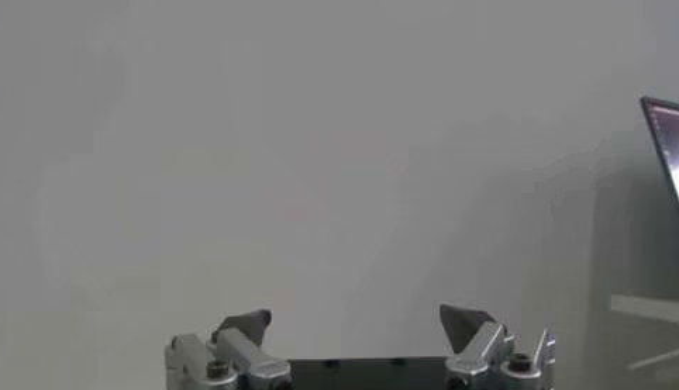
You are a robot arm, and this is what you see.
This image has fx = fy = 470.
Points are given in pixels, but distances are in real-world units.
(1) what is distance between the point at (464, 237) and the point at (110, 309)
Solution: The distance is about 41.4 centimeters.
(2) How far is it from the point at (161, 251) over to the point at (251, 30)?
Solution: Close to 27.5 centimeters.
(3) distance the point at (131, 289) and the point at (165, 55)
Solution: The distance is about 26.5 centimeters.
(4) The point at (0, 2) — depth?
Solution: I'd estimate 51.7 centimeters.
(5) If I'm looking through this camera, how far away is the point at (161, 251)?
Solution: 51.3 centimeters.
